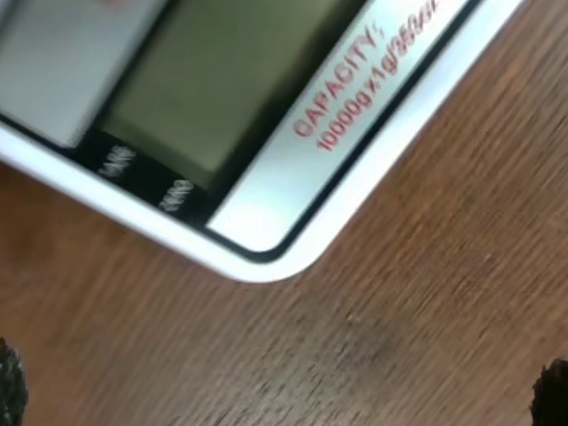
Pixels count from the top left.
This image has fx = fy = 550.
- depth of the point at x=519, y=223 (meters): 0.112
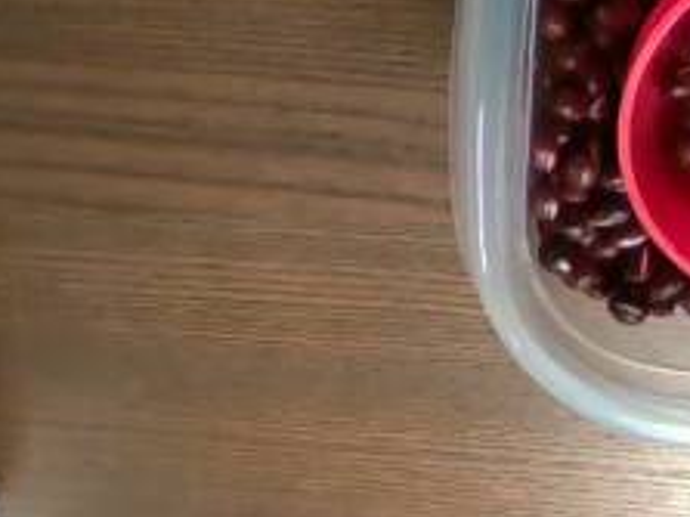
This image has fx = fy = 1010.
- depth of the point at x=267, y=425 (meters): 0.275
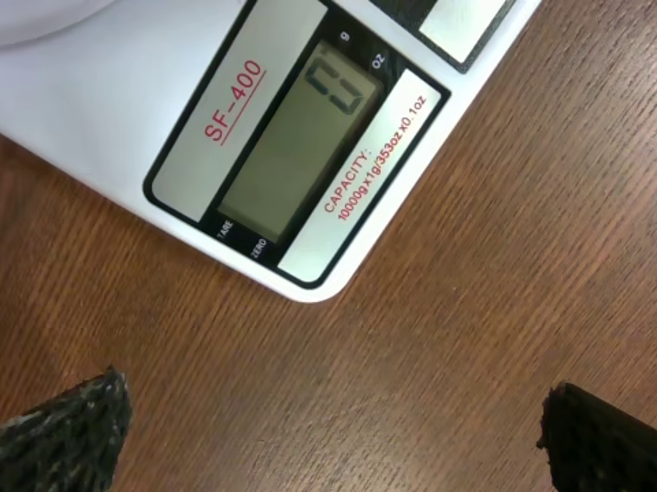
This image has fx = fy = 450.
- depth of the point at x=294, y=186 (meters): 0.122
